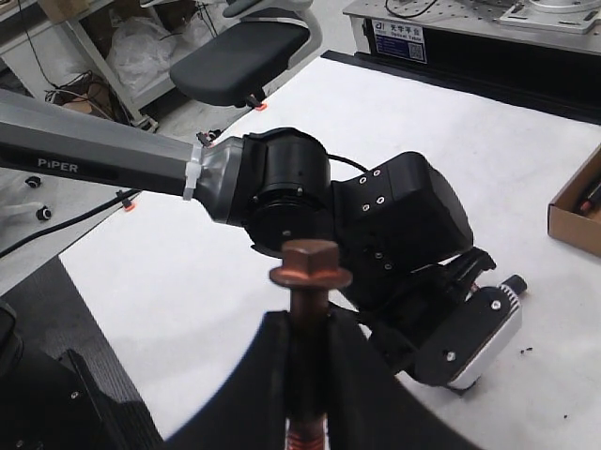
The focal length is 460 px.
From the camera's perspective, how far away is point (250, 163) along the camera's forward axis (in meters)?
0.290

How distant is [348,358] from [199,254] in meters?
0.571

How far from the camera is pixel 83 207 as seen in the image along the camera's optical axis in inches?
83.23

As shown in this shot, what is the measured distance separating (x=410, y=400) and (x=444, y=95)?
68.1cm

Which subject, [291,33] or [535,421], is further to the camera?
[291,33]

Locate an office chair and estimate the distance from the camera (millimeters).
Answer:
[245,54], 1628 millimeters

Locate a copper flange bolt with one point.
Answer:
(311,268)

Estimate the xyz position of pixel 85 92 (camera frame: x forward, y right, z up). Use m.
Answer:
(2.219, -1.050, 0.533)

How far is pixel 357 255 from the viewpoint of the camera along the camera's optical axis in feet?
0.954

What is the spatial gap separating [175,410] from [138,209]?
0.363m

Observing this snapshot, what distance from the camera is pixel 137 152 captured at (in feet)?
0.962

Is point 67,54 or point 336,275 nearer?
point 336,275

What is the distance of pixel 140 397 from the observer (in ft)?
1.692

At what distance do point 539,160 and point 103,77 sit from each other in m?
2.147

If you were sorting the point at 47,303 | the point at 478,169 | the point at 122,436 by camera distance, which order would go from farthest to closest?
1. the point at 47,303
2. the point at 478,169
3. the point at 122,436

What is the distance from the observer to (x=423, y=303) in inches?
11.99

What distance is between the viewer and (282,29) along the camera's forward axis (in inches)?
65.80

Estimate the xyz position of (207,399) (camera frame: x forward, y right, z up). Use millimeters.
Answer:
(487, -104, -205)

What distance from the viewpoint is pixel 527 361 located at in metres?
0.414
